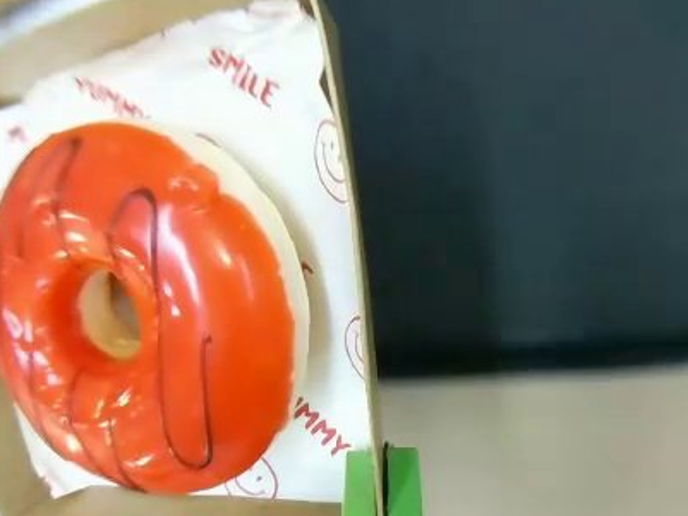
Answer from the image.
Q1. What's farther from the viewpoint: the point at <239, 55> or the point at <388, 300>?
[A] the point at <239, 55>
[B] the point at <388, 300>
A1. B

Q2. Tell me the distance between the point at <388, 300> and the point at <424, 98>.
[A] 97 mm
[B] 68 mm
A2. A

Q3. What depth does the camera see the point at <445, 150> at?
[A] 405 mm
[B] 580 mm
[C] 198 mm
[D] 283 mm
A3. D

Q4. Need depth of the point at <424, 98> from the camera.
[A] 426 mm
[B] 191 mm
[C] 637 mm
[D] 285 mm
A4. D

Q5. Is the point at <556, 60> less than 200 mm away from where the picture was taken?
[A] No
[B] Yes
A5. A

Q6. At what distance from the camera does the point at <452, 316> appear?
[A] 286 mm
[B] 131 mm
A6. A

Q7. Not the pixel distance, the real one: how far is the point at <452, 316> from the point at <445, 150>?
[A] 223 mm
[B] 77 mm
[C] 380 mm
[D] 131 mm
A7. B

Q8. Compute the depth of the point at <369, 184> in camera coordinates.
[A] 417 mm
[B] 295 mm
A8. B

